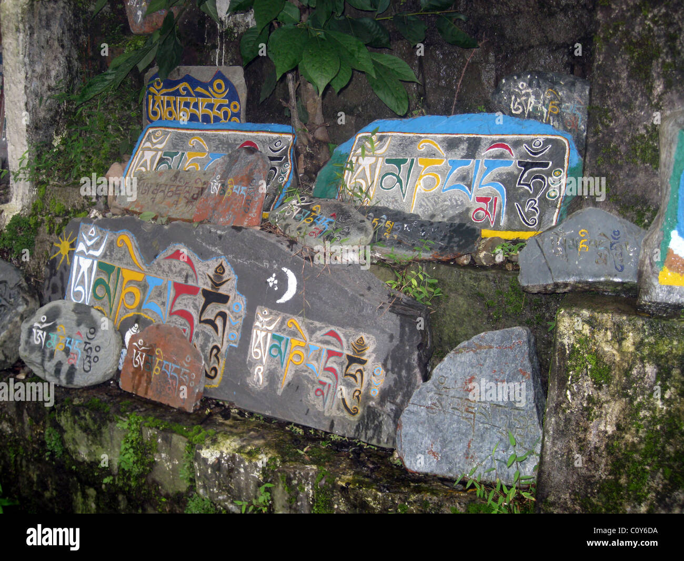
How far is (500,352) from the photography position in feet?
9.02

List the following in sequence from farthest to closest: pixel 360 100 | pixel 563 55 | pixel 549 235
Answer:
1. pixel 360 100
2. pixel 563 55
3. pixel 549 235

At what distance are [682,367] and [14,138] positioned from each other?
204 inches

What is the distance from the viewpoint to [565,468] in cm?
234

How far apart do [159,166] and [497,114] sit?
102 inches

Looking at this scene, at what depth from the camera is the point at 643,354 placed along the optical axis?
2.20 m

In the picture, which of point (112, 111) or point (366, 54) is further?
point (112, 111)

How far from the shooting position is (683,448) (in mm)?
2102

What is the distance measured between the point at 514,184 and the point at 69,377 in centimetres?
318

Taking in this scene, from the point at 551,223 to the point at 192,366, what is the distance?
7.64 ft

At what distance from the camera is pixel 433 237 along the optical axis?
125 inches

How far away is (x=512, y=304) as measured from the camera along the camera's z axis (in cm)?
293

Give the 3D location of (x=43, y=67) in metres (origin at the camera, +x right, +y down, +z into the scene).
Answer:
(-2.55, -1.83, 4.64)

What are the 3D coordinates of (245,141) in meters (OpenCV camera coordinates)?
(-0.73, -1.05, 4.11)

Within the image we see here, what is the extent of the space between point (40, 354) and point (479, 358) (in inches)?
116

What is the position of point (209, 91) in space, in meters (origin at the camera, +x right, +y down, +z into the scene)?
(-1.10, -1.57, 4.50)

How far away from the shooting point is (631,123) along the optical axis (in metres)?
2.62

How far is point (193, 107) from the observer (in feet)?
15.0

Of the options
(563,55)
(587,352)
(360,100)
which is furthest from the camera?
(360,100)

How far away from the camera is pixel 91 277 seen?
406cm

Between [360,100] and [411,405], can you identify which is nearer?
[411,405]

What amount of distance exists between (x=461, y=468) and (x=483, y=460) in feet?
0.39

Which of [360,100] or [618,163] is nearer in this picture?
[618,163]
